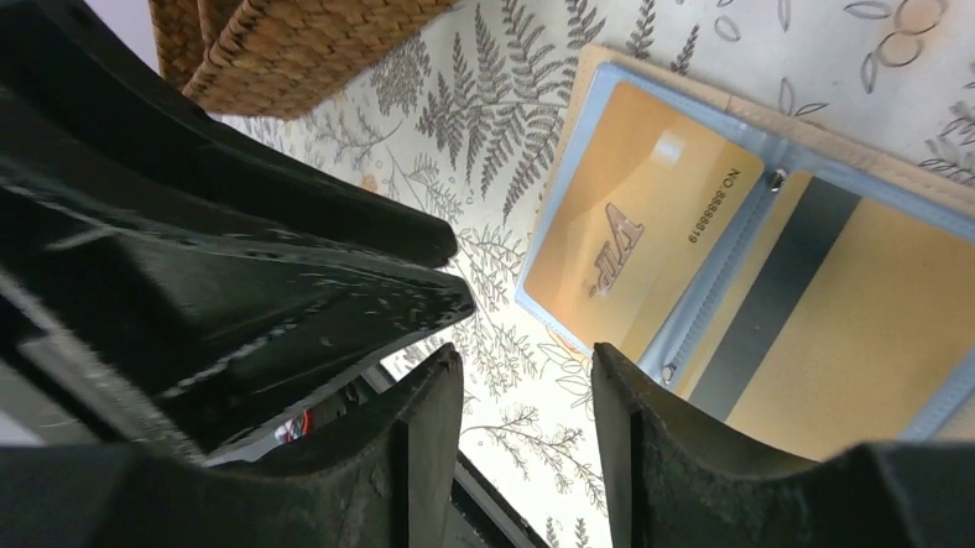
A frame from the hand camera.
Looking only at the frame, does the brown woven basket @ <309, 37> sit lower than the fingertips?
no
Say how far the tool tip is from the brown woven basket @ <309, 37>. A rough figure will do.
approximately 0.20 m
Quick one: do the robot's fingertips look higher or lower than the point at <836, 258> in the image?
lower
